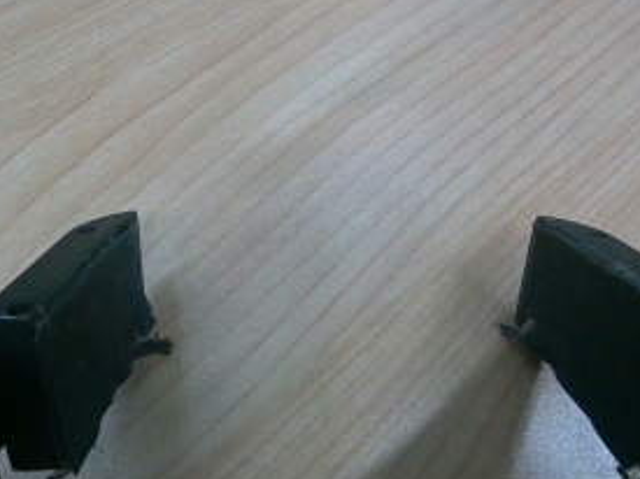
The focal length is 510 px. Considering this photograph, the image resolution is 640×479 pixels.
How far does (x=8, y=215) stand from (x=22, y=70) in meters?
0.044

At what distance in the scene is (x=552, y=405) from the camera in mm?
100

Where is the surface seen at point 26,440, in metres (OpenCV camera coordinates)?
(-0.037, 0.025, 0.061)

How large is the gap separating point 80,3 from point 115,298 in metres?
0.107

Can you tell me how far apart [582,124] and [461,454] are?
0.087m

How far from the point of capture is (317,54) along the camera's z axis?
0.445 ft

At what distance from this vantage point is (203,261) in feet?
0.353

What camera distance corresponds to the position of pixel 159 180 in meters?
0.116

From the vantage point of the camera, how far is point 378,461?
0.093 m

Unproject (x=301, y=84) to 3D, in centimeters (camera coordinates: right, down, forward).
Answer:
(-0.5, -4.0, 13.1)

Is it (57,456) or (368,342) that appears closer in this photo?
(57,456)

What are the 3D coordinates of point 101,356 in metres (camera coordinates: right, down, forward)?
(-0.032, 0.017, 0.072)

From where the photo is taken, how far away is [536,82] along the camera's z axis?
0.136 metres

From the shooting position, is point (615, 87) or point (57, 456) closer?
point (57, 456)

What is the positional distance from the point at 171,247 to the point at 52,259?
0.129 ft

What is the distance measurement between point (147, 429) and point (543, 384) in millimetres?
76

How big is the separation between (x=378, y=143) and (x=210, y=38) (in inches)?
2.19

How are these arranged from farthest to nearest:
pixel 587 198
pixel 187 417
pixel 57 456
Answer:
pixel 587 198, pixel 187 417, pixel 57 456

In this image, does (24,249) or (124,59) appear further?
(124,59)

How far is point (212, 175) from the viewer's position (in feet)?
0.384

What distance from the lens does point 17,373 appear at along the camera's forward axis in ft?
0.190

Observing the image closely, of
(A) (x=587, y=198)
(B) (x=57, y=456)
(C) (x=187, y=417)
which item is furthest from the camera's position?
(A) (x=587, y=198)

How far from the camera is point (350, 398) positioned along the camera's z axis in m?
0.097
